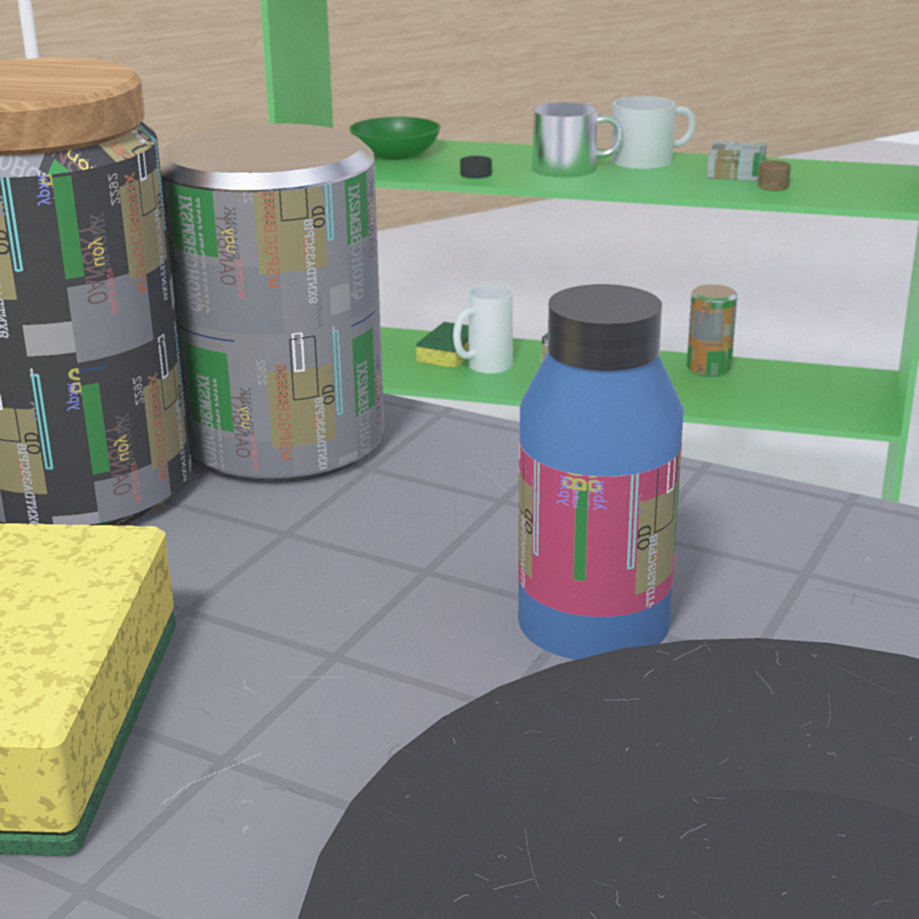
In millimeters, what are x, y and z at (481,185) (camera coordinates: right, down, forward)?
(29, -365, 1929)

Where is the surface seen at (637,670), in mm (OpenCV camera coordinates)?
(46, 55, 375)

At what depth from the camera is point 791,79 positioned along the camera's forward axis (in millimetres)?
4317

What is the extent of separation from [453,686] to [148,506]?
13.8 cm

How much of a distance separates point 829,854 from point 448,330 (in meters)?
1.90

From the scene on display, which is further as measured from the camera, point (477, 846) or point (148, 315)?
point (148, 315)

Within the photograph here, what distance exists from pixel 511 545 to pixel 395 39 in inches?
130.81

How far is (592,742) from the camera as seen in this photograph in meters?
0.36

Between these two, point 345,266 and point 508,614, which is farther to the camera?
point 345,266

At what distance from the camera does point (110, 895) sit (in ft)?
1.07

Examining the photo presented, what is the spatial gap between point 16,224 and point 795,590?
255 millimetres

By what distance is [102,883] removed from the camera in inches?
12.97

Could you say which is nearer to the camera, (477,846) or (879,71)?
(477,846)

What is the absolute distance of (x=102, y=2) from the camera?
3.21 meters

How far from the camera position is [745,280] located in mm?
3415

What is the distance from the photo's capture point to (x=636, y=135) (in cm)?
197.6

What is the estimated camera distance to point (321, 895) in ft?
0.99
